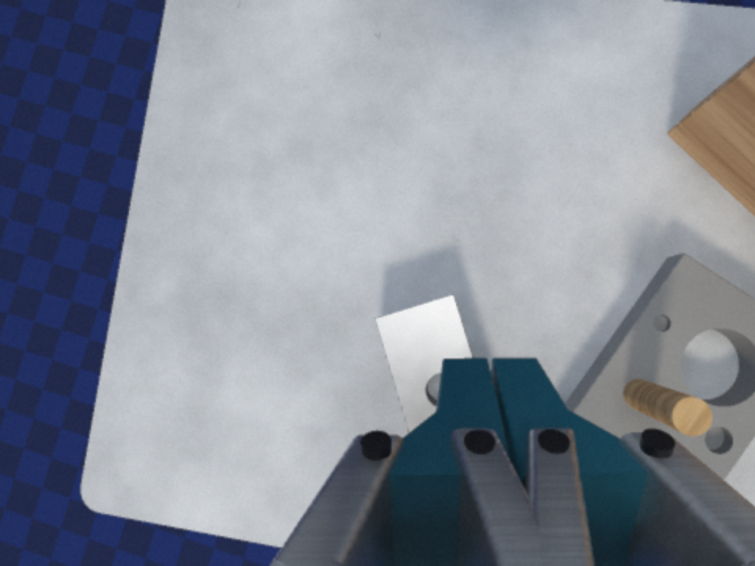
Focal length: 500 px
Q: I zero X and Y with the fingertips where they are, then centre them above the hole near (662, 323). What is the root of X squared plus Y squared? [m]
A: 0.086 m
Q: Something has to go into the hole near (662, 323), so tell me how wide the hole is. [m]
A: 0.007 m
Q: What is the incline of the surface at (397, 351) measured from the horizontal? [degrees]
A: 0°
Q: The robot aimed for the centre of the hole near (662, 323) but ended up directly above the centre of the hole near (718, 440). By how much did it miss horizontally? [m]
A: 0.054 m
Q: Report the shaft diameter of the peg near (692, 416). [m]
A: 0.013 m
